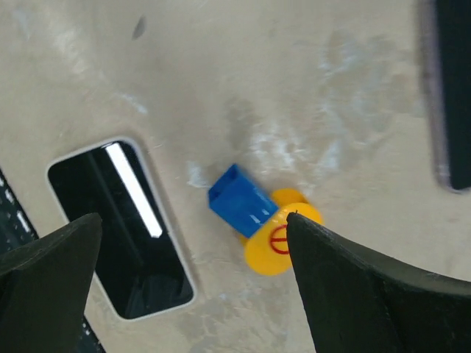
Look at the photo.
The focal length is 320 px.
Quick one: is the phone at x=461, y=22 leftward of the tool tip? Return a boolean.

False

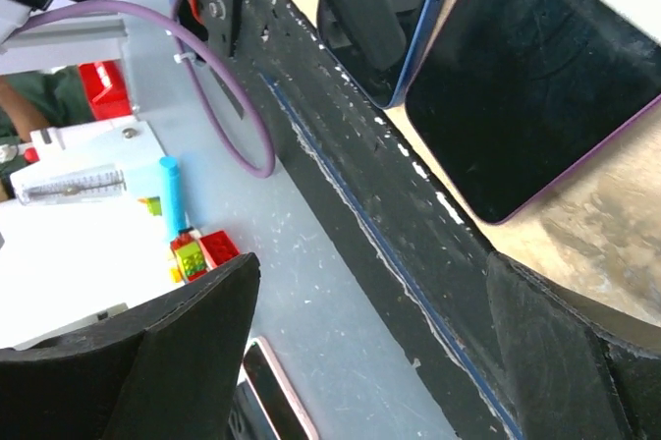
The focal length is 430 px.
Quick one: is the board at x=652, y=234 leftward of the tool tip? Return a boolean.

False

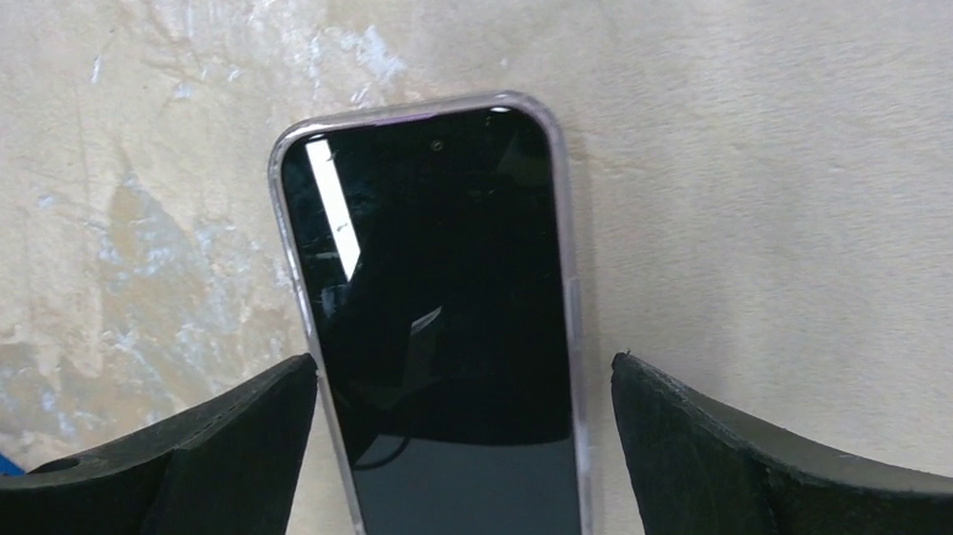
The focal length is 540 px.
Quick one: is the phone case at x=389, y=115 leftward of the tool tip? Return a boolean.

True

